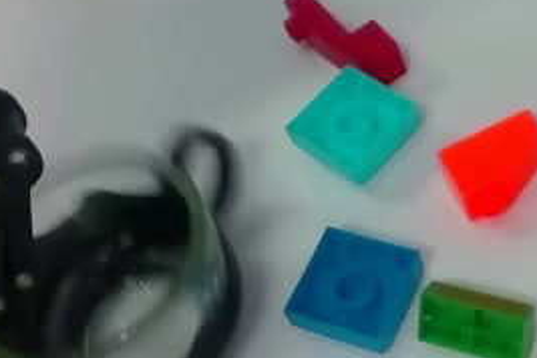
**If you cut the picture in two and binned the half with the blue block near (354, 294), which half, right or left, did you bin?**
Right

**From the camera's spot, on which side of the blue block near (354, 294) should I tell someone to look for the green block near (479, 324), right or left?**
Right

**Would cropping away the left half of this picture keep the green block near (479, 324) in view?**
Yes

